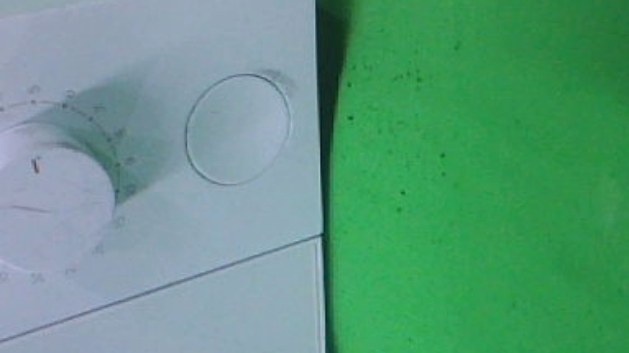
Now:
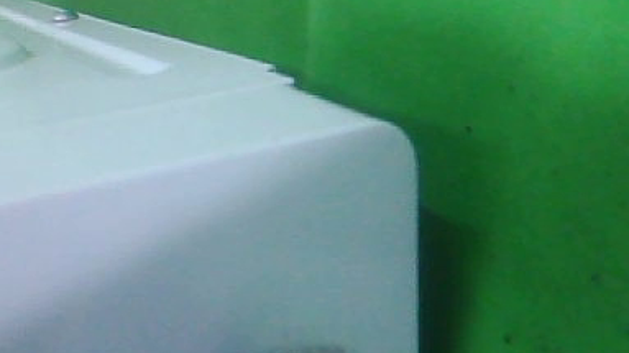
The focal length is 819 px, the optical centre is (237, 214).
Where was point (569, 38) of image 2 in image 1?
out of view
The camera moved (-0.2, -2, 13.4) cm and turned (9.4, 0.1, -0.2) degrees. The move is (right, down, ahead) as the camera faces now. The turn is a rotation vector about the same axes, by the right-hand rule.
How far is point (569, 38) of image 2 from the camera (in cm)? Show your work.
Match in image 1: out of view, so can't triangulate
Depth ≈ 10.1 cm
